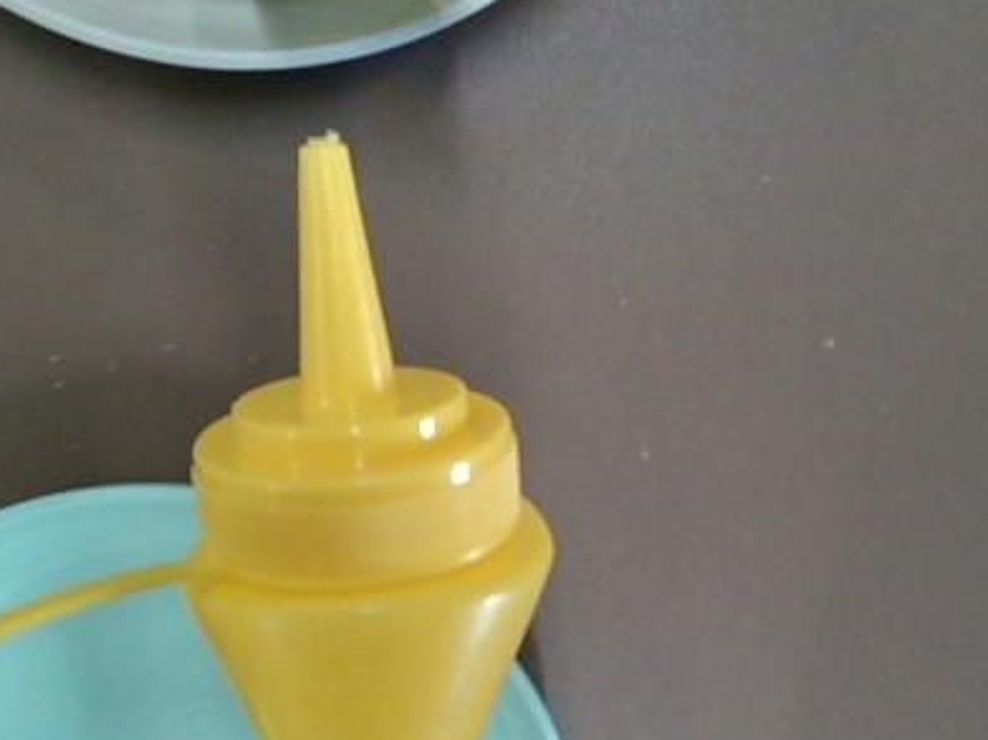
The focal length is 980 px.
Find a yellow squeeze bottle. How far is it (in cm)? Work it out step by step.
Position in the image: (372, 556)
Endpoints: (226, 671), (548, 558)
Apparent size = sqrt((548 - 226)**2 + (671 - 558)**2) = 341 px
Actual size ~ 4.0 cm
Distance from the camera = focal length * actual size / apparent size = 980 * 4.0 / 341 = 11.5 cm
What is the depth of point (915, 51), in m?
0.22
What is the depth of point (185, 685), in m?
0.26
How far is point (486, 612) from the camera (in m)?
0.11
